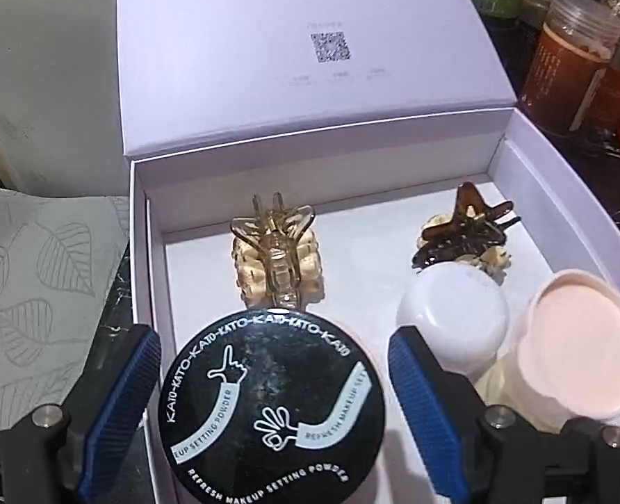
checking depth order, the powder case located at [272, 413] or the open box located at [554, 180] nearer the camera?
The powder case
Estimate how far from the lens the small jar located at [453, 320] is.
6.6 inches
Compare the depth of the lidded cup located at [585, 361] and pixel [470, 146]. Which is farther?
Pixel [470, 146]
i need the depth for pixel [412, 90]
8.4 inches
